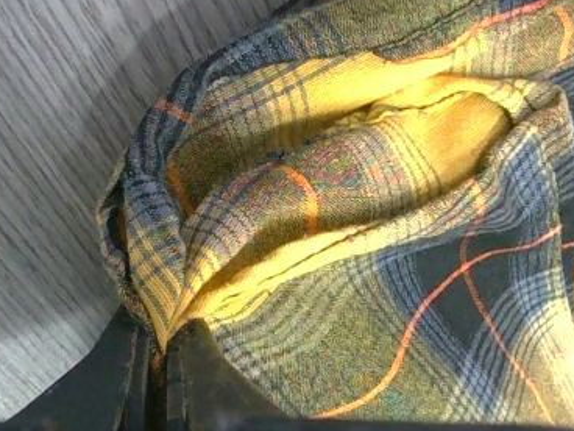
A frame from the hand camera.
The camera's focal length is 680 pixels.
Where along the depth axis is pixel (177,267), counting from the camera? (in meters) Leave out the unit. 0.130
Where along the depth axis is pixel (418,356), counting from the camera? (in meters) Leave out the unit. 0.201
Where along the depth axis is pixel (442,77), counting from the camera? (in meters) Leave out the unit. 0.168
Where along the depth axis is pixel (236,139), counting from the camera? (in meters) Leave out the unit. 0.148
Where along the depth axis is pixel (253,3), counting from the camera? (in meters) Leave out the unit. 0.150
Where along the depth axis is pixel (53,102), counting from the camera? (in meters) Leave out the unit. 0.130
